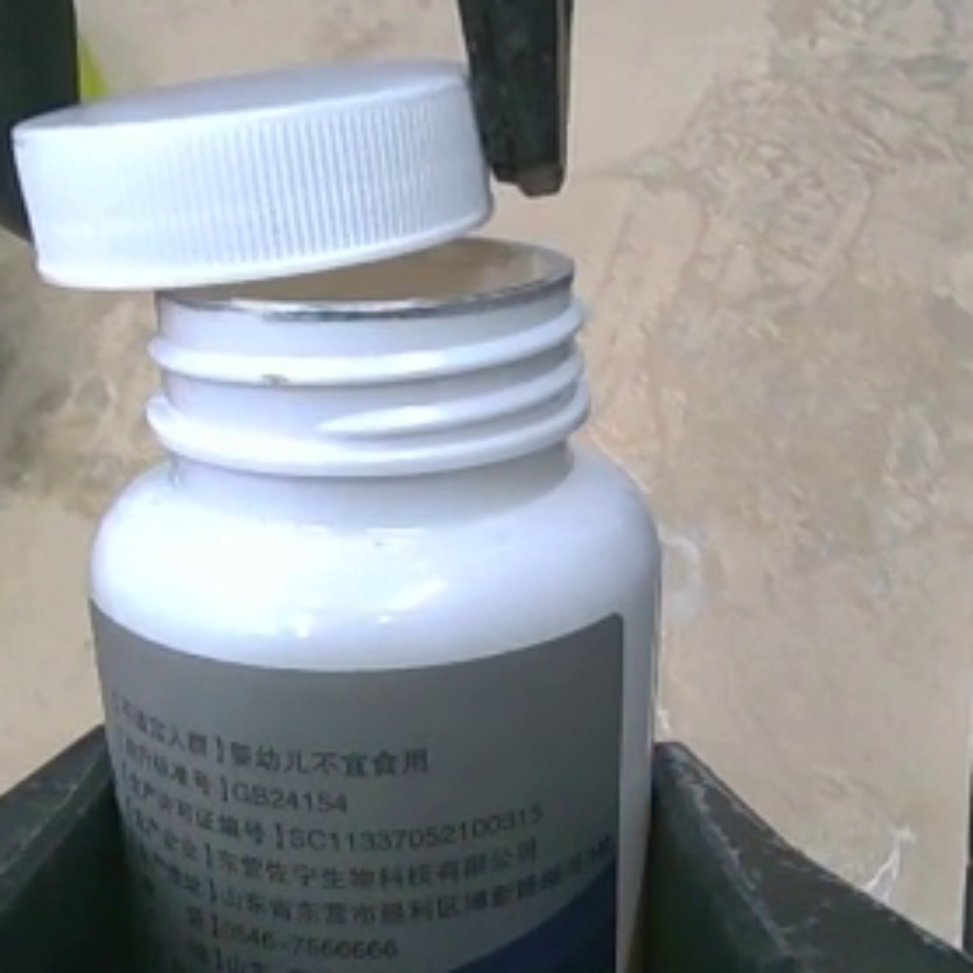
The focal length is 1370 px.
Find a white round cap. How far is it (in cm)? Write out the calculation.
Position in the image: (320, 166)
Edge pixels: (28, 215), (477, 140)
Apparent size = sqrt((477 - 28)**2 + (215 - 140)**2) = 455 px
Actual size ~ 3.5 cm
Depth = focal length * actual size / apparent size = 1370 * 3.5 / 455 = 10.5 cm
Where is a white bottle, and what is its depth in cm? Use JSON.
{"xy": [372, 603], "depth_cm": 10.1}
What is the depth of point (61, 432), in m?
0.432
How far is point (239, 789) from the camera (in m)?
0.106
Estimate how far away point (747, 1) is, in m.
0.525
